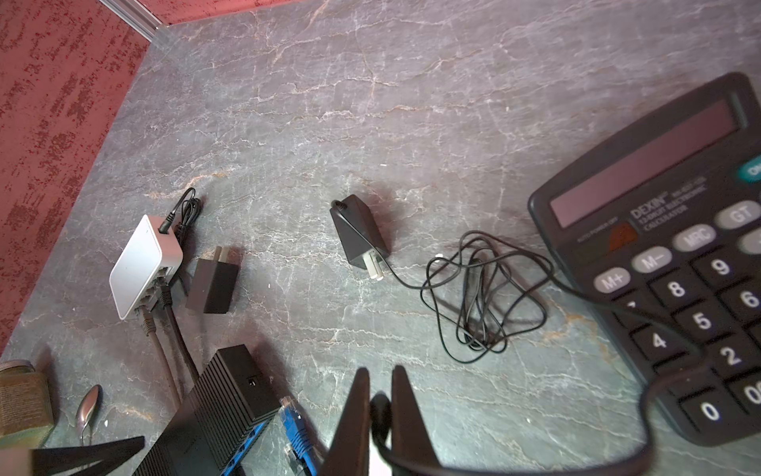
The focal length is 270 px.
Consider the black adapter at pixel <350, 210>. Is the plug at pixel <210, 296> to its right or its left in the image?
left
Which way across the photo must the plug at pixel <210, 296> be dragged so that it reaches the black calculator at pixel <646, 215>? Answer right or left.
right
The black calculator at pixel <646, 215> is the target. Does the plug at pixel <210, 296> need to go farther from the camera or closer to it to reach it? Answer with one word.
closer
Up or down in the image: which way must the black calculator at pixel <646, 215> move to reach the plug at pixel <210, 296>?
down
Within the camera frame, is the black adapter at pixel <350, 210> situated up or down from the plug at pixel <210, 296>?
up
